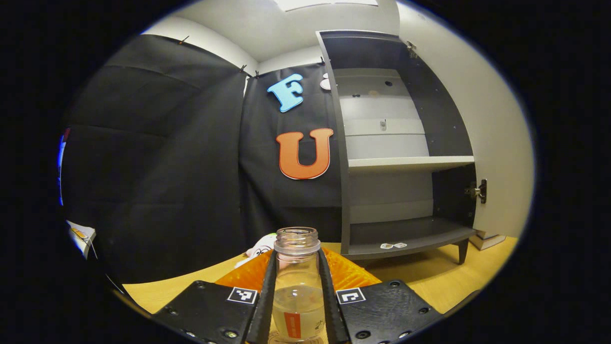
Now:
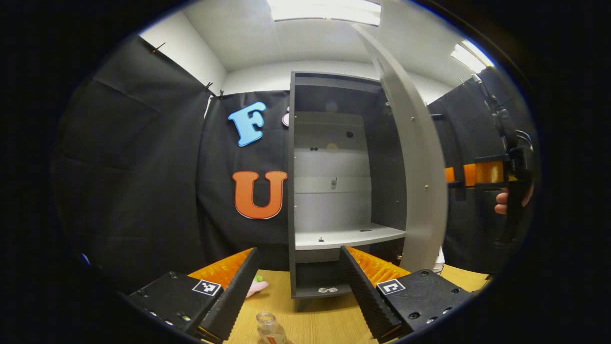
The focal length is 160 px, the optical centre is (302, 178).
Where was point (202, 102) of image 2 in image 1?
[239, 81]
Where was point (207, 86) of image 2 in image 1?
[241, 68]
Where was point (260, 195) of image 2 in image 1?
[306, 154]
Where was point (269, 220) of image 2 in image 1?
[317, 179]
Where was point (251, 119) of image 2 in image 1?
[290, 88]
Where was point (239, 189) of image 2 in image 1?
[284, 151]
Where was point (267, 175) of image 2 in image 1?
[312, 133]
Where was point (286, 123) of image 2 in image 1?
[324, 86]
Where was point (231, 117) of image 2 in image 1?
[269, 89]
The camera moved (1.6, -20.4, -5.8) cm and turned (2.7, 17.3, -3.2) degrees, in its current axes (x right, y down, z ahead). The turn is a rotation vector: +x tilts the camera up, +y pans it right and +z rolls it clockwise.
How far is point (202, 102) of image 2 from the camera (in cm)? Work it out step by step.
Match in image 1: (239, 81)
Lens distortion: too large to triangulate
Estimated depth ≈ 78.8 cm
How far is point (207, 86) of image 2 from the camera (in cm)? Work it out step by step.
Match in image 1: (241, 68)
Lens distortion: too large to triangulate
Estimated depth ≈ 79.7 cm
